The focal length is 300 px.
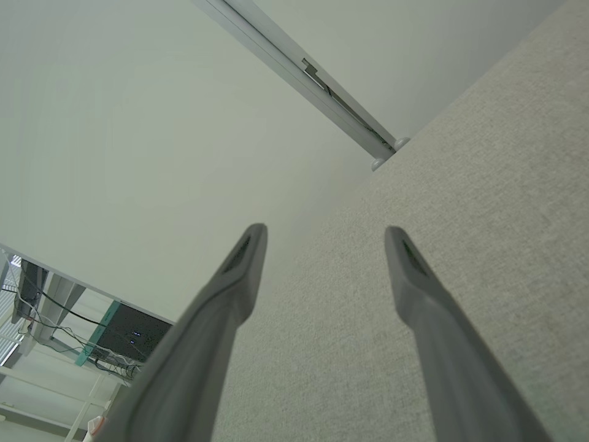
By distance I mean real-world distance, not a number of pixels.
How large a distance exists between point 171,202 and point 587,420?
2.777 ft

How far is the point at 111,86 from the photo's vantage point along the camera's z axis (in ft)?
2.083

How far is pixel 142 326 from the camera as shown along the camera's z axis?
182.9 centimetres

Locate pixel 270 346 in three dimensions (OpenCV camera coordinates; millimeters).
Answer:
(-27, 140, 340)

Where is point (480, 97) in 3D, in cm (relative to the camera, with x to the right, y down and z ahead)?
(18.5, -12.3, 27.5)

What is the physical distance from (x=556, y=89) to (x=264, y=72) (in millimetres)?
500

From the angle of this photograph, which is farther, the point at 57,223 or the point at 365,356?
the point at 57,223

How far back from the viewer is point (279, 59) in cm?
56.2

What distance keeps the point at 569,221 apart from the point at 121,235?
3.289 ft

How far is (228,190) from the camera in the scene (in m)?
0.770

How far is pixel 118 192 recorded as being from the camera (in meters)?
0.810

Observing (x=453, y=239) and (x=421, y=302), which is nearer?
(x=421, y=302)

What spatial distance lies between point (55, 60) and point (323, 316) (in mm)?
718

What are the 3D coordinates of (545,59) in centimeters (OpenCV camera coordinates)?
(21.4, -13.9, 22.6)

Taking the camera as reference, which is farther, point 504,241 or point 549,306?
point 504,241

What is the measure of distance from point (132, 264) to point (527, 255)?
3.464 ft

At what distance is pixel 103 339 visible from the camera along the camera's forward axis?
5.739 ft

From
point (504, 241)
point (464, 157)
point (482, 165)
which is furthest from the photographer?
point (464, 157)

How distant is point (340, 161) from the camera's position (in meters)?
0.681

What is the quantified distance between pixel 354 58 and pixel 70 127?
63.7 cm

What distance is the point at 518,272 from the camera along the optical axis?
0.153 m

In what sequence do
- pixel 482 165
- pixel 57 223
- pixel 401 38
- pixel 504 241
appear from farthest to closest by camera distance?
pixel 57 223 → pixel 401 38 → pixel 482 165 → pixel 504 241

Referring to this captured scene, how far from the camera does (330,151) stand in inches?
26.35
